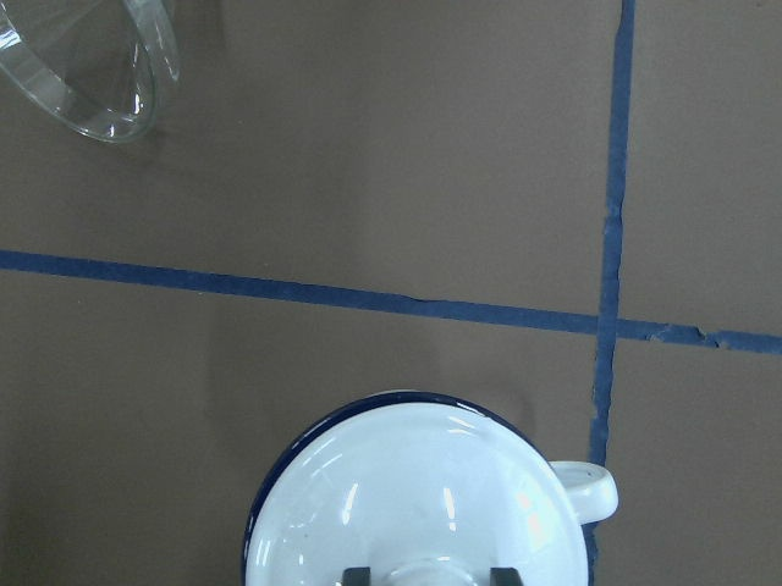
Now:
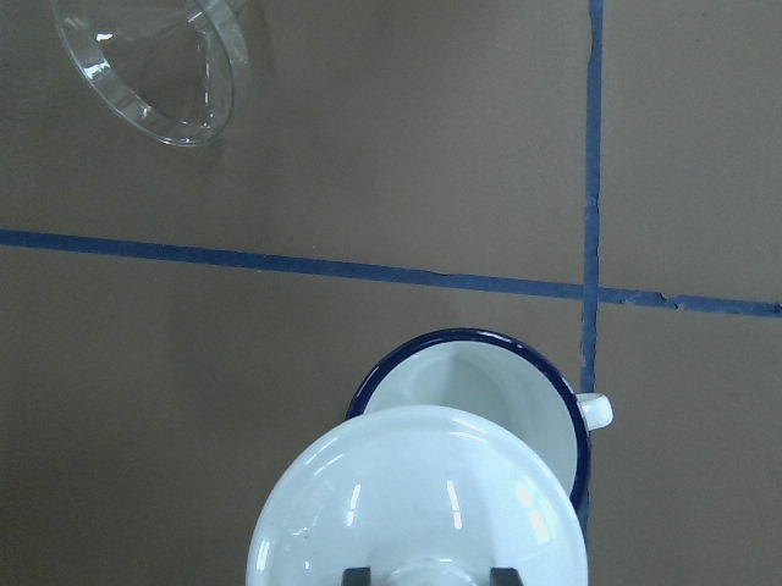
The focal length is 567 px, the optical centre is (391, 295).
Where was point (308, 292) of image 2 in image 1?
[258, 319]
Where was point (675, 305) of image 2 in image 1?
[715, 343]
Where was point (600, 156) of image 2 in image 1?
[626, 154]
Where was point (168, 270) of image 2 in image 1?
[93, 290]
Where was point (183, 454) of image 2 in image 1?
[108, 509]
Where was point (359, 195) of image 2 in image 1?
[323, 202]
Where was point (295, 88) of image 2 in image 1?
[248, 69]
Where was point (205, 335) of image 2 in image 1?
[136, 368]
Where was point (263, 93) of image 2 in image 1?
[210, 75]
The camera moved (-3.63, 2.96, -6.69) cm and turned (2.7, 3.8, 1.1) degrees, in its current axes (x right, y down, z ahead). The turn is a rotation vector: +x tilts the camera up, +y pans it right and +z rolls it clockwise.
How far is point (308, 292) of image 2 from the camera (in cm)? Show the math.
Same point in image 1: (258, 319)
Lens distortion: small
Corrected for the turn = (258, 319) rotated by (-2.7, -3.8, -1.1) degrees = (218, 350)
Shift in x = 218 - 308 = -90 px
Pixels from centre = 218 - 391 = -173 px
Depth = (focal length * move right - pixels from centre * move ahead) / shift = (567 * (-3.63) - (-173) * (-6.69)) / (-90) = (-2058.21 - 1157.37) / (-90) = -3215.58 / (-90) = 35.7 cm
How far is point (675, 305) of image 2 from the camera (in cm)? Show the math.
Same point in image 1: (715, 343)
Lens distortion: small
Corrected for the turn = (715, 343) rotated by (-2.7, -3.8, -1.1) degrees = (669, 362)
Shift in y = 362 - 305 = 57 px
Pixels from centre = 362 - 295 = 67 px
Depth = (focal length * move down - pixels from centre * move ahead) / shift = (567 * 2.96 - 67 * (-6.69)) / 57 = (1678.32 - (-448.23)) / 57 = 2126.55 / 57 = 37.3 cm
